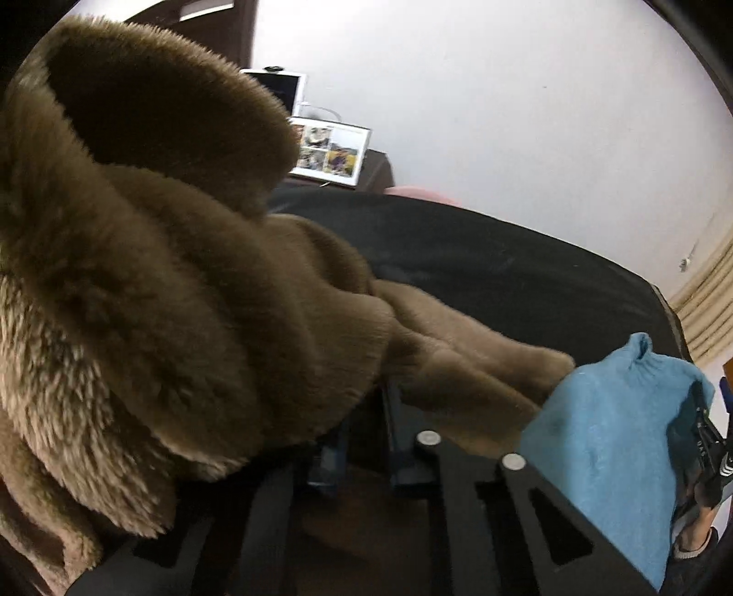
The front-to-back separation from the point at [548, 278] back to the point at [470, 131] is 350 millimetres.
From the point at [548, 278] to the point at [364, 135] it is 501 millimetres.
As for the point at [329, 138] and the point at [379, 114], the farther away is the point at [379, 114].
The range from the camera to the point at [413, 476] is 66 millimetres.
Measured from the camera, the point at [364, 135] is 562 millimetres away.
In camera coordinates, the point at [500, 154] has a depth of 701 millimetres.
